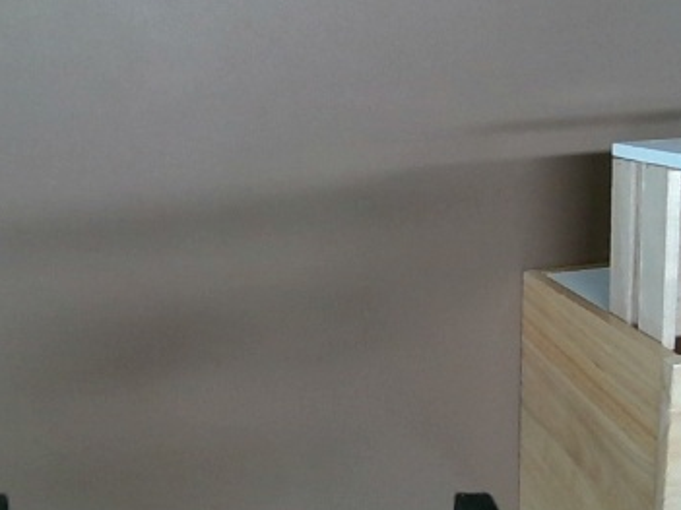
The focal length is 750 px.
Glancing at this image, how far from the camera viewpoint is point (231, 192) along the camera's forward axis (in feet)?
1.91

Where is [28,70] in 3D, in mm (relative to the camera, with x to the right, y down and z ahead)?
(-228, -134, 525)

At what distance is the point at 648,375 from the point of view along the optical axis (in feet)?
1.60

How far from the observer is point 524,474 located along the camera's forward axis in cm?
68.7

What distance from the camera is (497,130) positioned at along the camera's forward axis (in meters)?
0.61

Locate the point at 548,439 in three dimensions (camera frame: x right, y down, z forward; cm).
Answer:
(16.9, 15.1, 63.7)

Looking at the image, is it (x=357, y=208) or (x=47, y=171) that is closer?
(x=47, y=171)

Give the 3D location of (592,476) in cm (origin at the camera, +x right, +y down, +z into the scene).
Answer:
(18.3, 16.1, 57.0)

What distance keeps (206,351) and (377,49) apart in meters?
0.28

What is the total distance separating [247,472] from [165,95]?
1.062 feet

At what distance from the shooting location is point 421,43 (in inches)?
22.85

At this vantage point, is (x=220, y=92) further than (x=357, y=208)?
No

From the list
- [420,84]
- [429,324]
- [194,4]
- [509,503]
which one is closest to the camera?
[194,4]

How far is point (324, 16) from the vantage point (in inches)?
22.03

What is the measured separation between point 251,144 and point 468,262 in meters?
0.21

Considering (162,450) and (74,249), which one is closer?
(74,249)

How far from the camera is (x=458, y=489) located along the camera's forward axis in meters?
0.69

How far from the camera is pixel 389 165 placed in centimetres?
60.1

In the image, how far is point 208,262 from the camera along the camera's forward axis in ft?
1.94

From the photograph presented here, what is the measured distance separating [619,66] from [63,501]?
0.58 m

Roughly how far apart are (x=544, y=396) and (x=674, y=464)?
16.4 cm

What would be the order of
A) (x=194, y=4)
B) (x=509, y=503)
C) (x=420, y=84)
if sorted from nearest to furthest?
(x=194, y=4)
(x=420, y=84)
(x=509, y=503)

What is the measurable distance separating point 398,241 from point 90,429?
11.66 inches
